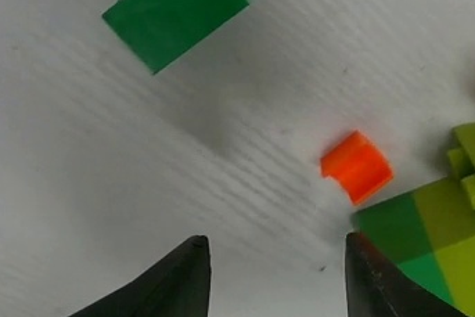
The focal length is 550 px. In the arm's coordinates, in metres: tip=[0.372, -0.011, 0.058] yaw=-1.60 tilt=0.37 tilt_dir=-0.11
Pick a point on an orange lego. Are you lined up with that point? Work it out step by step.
Orange lego: at (356, 164)
Going straight down, the gripper lands at: (277, 191)
Gap right in the picture ≈ 0.024 m
Gap up in the picture ≈ 0.012 m
Picture right, in the arm's axes = (cos(yaw), sin(yaw)) = (cos(-1.60), sin(-1.60)) = (-0.029, -1.000)
Picture up, in the arm's axes = (-sin(yaw), cos(yaw)) = (1.000, -0.029)
Move = gap right * picture right + gap up * picture up = 0.024 * (-0.029, -1.000) + 0.012 * (1.000, -0.029) = (0.011, -0.024) m
New position = tip + move = (0.372, -0.011) + (0.011, -0.024) = (0.383, -0.035) m
Length of the move = sqrt(0.011^2 + (-0.024)^2) = 0.026 m
Lined up (within 0.02 m)? 0.026 >= 0.02, so no
